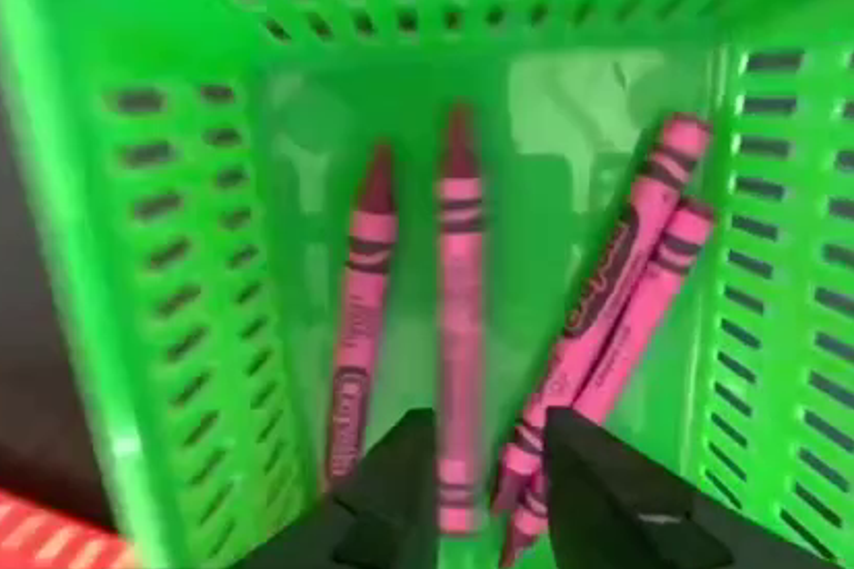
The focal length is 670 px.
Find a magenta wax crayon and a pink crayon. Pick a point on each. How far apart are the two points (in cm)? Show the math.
Magenta wax crayon: at (683, 145), depth ≈ 12.1 cm
Pink crayon: at (462, 187), depth ≈ 12.0 cm
Gap in the image plane ≈ 4.1 cm
Depth gap = 12.1 − 12.0 = 0.1 cm
Distance = √(gap in the image plane² + depth gap²) = √(4.1² + 0.1²) = 4.1 cm
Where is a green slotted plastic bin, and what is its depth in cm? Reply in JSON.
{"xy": [209, 79], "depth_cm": 10.7}
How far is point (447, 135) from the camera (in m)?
0.125
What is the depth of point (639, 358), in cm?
14.3
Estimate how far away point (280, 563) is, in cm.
6.2
